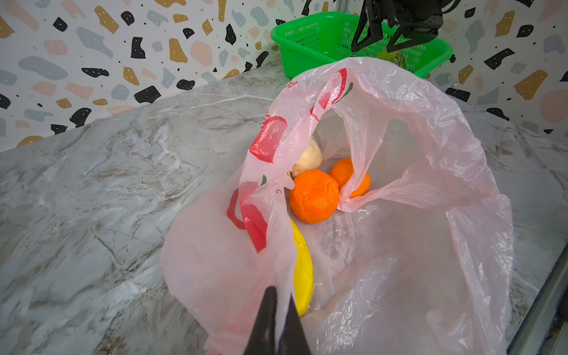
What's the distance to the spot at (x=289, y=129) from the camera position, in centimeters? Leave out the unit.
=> 18.7
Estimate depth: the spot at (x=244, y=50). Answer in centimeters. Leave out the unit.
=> 59.1
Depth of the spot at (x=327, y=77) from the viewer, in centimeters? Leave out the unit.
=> 19.2
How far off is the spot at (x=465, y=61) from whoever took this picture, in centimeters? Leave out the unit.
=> 50.2
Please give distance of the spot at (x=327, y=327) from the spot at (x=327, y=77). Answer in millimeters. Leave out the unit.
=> 249
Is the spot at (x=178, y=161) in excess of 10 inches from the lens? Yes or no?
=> yes
